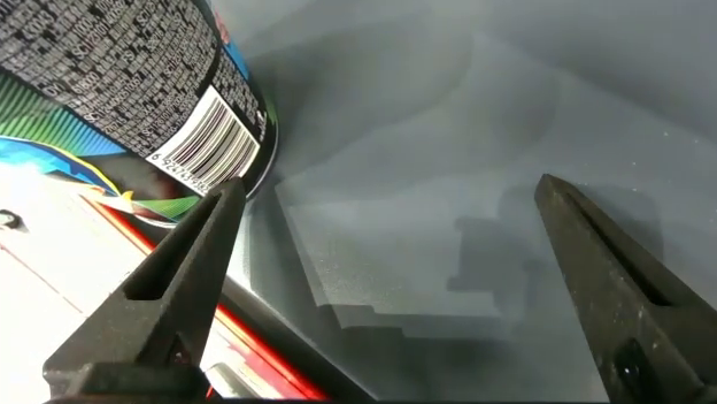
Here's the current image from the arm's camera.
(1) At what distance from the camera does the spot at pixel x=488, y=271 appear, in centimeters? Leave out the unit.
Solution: 11.9
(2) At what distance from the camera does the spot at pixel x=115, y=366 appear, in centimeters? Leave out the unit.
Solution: 6.3
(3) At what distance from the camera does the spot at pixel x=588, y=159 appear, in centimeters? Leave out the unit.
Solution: 12.9
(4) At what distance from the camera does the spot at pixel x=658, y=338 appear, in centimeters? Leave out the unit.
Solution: 6.9
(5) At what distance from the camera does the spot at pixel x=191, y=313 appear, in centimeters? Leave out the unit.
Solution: 8.5
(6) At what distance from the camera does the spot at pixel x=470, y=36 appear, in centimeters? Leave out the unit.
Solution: 15.1
